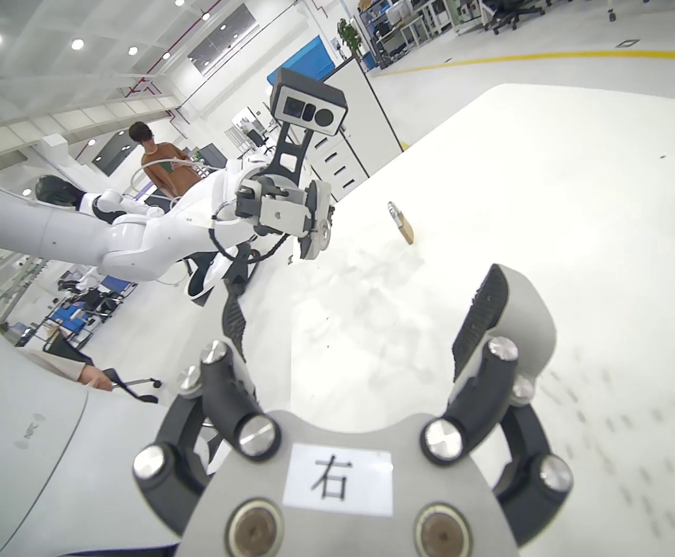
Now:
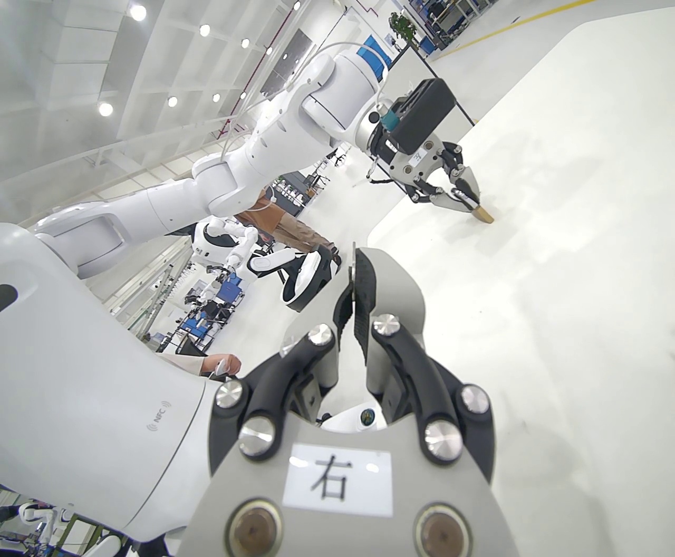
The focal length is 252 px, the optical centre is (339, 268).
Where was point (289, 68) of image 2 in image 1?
[226, 40]
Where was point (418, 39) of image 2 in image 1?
[362, 52]
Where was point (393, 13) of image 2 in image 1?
[342, 20]
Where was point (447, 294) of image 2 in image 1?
[363, 303]
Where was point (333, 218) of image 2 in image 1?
hidden
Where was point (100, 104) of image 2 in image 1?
out of view
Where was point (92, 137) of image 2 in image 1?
out of view
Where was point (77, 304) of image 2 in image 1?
out of view
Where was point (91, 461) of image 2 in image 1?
out of view
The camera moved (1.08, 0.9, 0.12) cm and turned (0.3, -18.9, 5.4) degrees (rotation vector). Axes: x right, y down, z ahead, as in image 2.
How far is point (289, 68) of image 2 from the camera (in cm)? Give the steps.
Match in image 1: (226, 40)
Lens distortion: too large to triangulate
Estimated depth ~ 576.0 cm
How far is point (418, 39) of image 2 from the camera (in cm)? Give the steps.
Match in image 1: (362, 52)
Lens distortion: too large to triangulate
Estimated depth ~ 515.5 cm
